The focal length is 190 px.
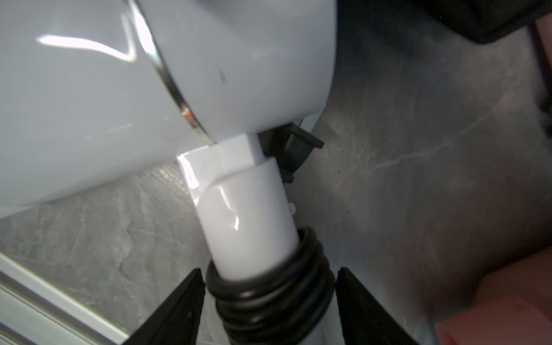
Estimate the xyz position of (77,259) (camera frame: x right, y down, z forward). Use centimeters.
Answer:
(-11.2, 5.0, 11.2)

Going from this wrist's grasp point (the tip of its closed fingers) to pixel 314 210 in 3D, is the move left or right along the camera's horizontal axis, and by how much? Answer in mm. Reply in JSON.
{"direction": "right", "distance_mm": 26}

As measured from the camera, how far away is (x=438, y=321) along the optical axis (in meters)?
0.131

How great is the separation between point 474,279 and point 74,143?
21.6 cm

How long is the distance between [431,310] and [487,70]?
142 millimetres

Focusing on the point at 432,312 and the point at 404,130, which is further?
the point at 432,312

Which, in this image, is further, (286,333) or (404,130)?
(404,130)

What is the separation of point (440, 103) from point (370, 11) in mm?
61

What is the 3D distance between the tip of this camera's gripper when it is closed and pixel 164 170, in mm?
78

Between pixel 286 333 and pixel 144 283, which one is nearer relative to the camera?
pixel 286 333

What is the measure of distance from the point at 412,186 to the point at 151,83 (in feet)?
0.446

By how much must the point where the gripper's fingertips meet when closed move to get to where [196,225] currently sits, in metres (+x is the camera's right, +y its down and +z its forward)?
(-0.043, -0.020, 0.017)

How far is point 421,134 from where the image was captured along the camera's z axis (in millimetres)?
110

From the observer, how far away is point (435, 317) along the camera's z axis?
0.131 metres

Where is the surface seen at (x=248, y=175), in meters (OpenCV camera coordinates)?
(-0.007, 0.002, 0.060)

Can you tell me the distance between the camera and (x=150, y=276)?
0.381ft

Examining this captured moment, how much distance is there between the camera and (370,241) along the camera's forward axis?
12.0 centimetres

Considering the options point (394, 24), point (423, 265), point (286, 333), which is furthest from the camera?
point (423, 265)

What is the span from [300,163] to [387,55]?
0.075 meters

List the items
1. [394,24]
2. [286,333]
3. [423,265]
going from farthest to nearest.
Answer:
[423,265], [394,24], [286,333]

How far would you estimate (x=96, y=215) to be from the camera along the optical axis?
0.109m

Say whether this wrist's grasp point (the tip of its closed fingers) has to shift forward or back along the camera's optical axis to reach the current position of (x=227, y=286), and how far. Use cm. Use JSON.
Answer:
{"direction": "back", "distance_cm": 3.2}

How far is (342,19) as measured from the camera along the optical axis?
99mm

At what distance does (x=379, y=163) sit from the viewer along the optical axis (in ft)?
0.367

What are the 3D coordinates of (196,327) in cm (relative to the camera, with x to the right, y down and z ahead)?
(-3.3, 6.8, 8.8)

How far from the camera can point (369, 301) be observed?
0.235ft

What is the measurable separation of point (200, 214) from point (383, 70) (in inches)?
4.42
